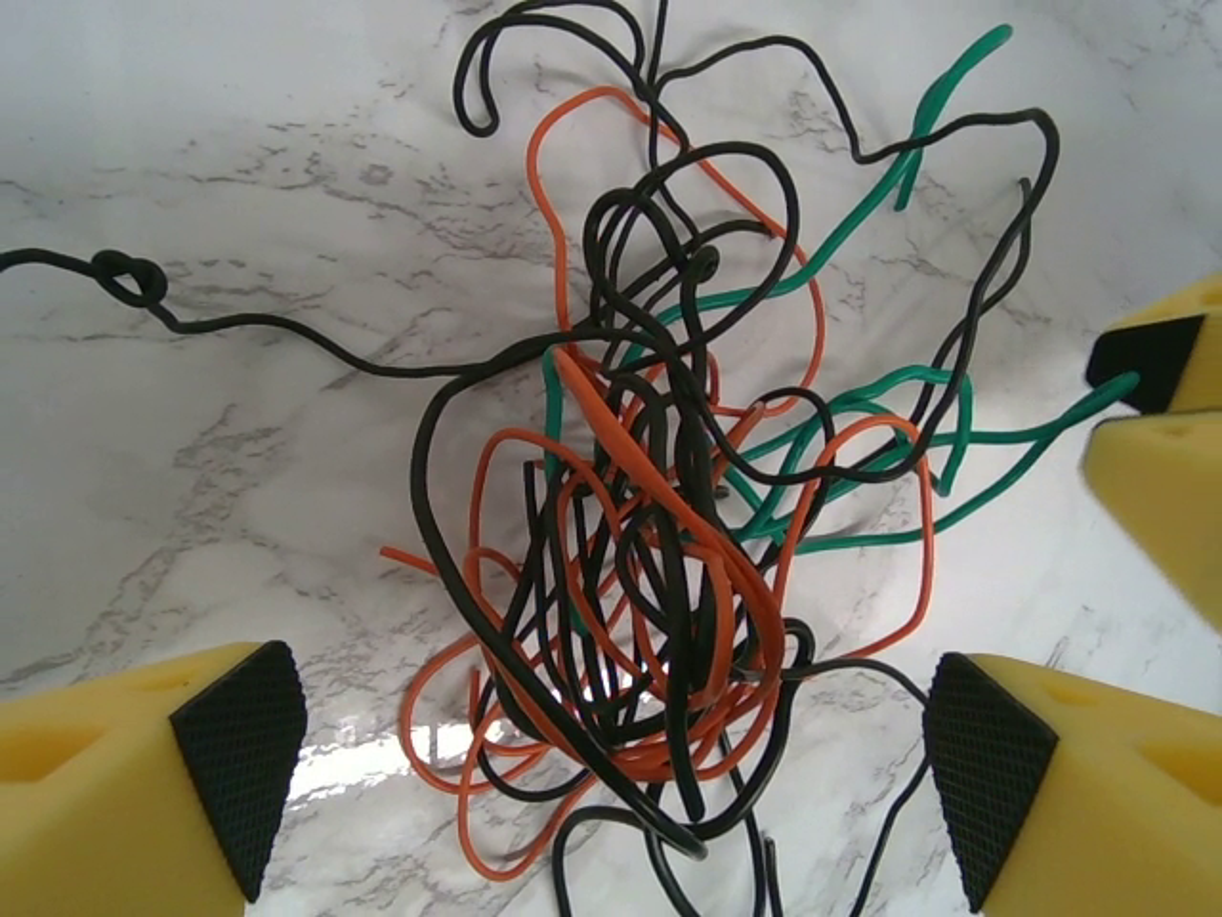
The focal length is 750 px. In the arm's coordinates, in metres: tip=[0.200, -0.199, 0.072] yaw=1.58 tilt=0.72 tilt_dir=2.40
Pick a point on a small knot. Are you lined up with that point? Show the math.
Small knot: pixel (111, 266)
Going straight down, the gripper lands at: (457, 602)
Error right in the picture: about -0.059 m
Error up in the picture: about 0.060 m
Picture right, in the arm's axes = (cos(yaw), sin(yaw)) = (cos(1.58), sin(1.58)) = (-0.009, 1.000)
Picture up, in the arm's axes = (-sin(yaw), cos(yaw)) = (-1.000, -0.009)
Move = error right * picture right + error up * picture up = -0.059 * (-0.009, 1.000) + 0.060 * (-1.000, -0.009) = (-0.059, -0.060) m
Target = tip + move = (0.200, -0.199) + (-0.059, -0.060) = (0.141, -0.259) m
Length of the move = sqrt((-0.059)^2 + (-0.060)^2) = 0.084 m
Lined up (within 0.02 m)? 0.084 >= 0.02, so no
